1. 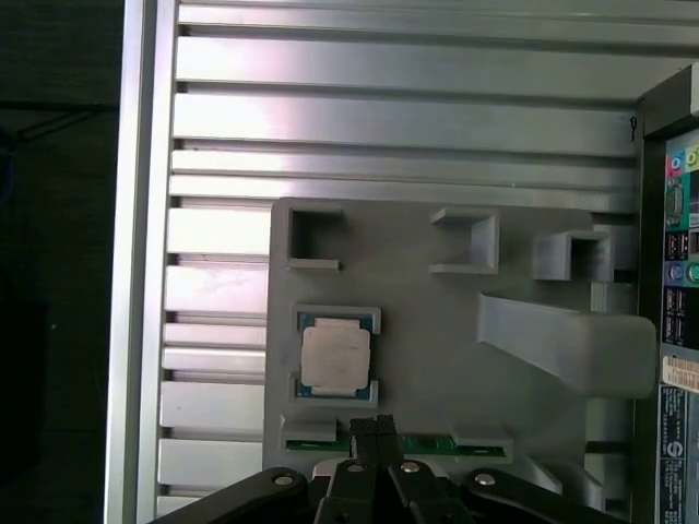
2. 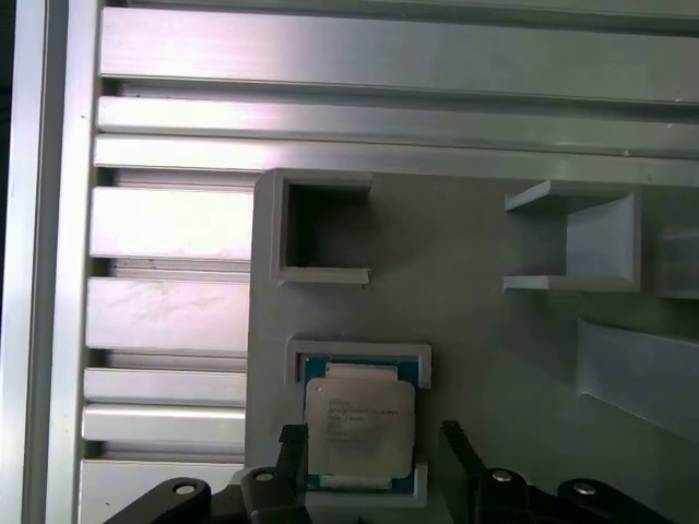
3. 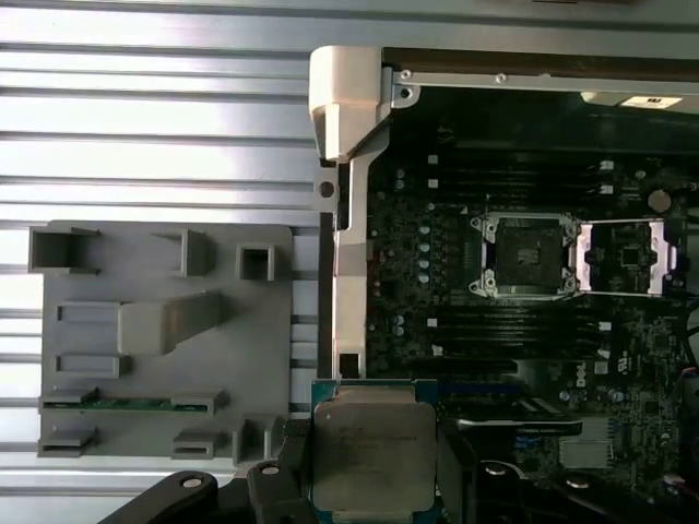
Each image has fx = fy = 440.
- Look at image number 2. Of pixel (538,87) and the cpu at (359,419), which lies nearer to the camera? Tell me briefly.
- the cpu at (359,419)
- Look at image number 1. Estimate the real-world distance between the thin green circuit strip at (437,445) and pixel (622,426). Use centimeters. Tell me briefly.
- Just about 13.5 cm.
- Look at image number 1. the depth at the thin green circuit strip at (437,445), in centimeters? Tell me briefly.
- 27.6 cm, roughly.
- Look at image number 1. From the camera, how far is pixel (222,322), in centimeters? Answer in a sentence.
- Pixel (222,322) sits about 29.9 cm away.
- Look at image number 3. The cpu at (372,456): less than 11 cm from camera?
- no
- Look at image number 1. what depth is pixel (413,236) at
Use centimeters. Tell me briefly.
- Roughly 29.2 cm from the viewpoint.
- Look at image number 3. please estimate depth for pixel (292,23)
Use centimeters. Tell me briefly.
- 39.2 cm from the camera.
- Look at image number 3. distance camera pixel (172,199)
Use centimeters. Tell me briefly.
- 38.9 cm, roughly.
